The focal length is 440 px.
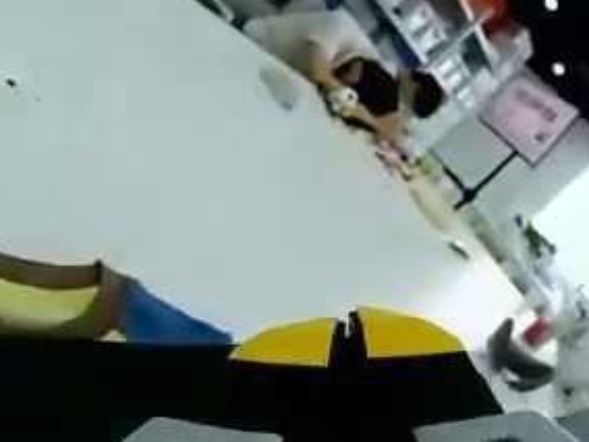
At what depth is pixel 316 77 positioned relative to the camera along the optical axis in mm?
1384

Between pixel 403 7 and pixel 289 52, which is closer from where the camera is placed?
pixel 289 52

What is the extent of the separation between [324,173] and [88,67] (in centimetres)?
50.0

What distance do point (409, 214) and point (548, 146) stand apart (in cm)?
111.6

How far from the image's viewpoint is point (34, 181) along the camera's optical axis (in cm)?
27.1

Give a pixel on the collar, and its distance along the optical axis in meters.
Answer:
(5, 268), 0.212 meters

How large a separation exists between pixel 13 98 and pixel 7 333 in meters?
0.198

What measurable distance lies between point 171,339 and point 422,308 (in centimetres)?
52.0

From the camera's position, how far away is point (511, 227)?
11.498 ft

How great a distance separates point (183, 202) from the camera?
0.410 meters

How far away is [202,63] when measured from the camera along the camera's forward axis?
69.3 centimetres

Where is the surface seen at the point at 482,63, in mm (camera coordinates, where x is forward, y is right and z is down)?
(4204, 2025, -1637)

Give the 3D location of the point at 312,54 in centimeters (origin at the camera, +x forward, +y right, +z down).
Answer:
(143.6, 5.7, -56.7)

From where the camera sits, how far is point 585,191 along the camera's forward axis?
4.719m

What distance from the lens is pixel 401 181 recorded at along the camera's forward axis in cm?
139.4

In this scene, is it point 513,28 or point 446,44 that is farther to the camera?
point 513,28

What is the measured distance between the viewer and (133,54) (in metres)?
0.515

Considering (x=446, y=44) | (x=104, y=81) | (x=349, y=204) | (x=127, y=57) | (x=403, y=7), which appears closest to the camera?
(x=104, y=81)
